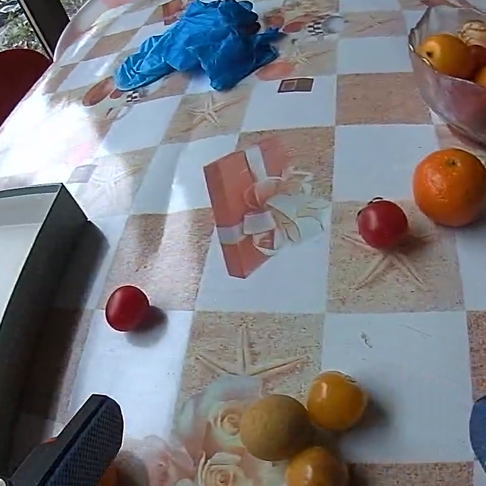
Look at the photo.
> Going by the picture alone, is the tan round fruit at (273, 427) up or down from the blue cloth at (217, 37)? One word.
Down.
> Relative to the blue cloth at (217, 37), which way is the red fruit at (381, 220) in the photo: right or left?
Right.
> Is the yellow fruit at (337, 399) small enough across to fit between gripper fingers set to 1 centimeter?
No.
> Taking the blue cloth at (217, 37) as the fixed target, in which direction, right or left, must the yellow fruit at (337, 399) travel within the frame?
Left.
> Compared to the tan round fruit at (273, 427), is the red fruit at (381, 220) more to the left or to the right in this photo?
Right.
